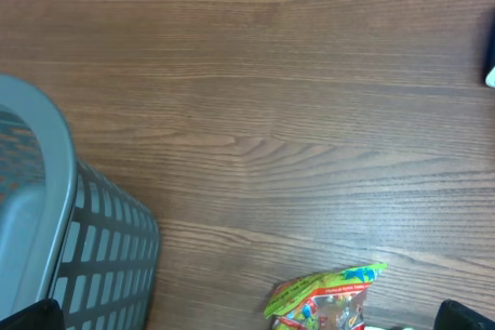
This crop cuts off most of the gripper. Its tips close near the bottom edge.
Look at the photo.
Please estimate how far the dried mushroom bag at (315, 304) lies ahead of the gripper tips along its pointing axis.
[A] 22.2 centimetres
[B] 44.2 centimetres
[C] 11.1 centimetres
A
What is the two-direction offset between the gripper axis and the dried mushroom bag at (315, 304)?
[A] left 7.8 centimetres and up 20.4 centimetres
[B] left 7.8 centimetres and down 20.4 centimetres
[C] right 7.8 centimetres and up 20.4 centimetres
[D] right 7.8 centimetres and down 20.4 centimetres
D
